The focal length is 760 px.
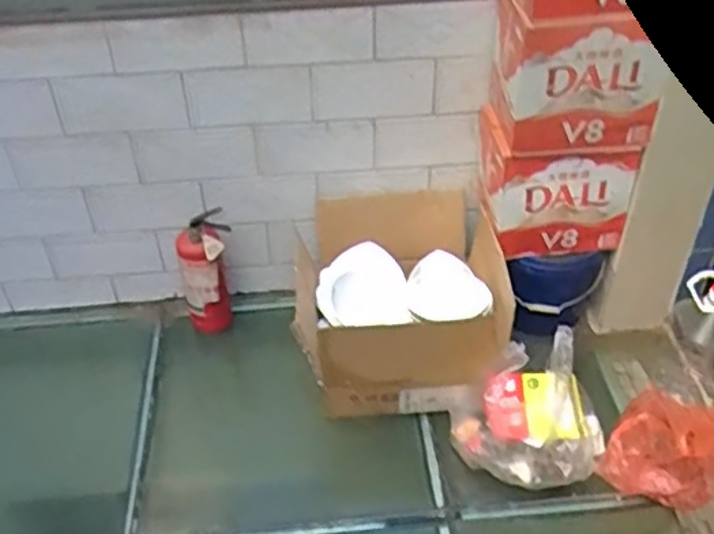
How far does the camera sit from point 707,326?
67.13 inches

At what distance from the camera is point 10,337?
2113 millimetres

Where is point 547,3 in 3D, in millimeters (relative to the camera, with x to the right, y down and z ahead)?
(360, -499, 1441)

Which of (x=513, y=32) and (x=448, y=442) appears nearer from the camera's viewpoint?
(x=513, y=32)

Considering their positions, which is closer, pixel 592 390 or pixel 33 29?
pixel 33 29

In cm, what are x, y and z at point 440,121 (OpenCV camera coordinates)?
(20.6, -35.7, 187.1)

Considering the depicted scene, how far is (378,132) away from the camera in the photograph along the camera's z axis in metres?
1.860

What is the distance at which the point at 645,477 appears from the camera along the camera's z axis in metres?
1.602

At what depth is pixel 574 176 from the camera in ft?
5.620

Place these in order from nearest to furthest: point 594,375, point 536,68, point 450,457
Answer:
point 536,68
point 450,457
point 594,375

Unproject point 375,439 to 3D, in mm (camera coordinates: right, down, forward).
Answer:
(45, 420, 1855)

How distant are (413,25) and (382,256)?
586 millimetres

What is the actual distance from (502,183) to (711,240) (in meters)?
0.567

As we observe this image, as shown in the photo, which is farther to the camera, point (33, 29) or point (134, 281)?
point (134, 281)

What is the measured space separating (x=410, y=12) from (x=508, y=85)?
11.19 inches

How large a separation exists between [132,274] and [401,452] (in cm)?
86.1

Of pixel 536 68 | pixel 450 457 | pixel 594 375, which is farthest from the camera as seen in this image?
pixel 594 375

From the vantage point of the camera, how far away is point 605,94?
1.564 meters

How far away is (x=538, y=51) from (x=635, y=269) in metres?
0.671

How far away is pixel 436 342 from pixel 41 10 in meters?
1.088

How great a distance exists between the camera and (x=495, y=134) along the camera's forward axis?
173.7cm

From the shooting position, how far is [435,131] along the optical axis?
6.178ft

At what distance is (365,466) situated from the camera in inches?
74.84
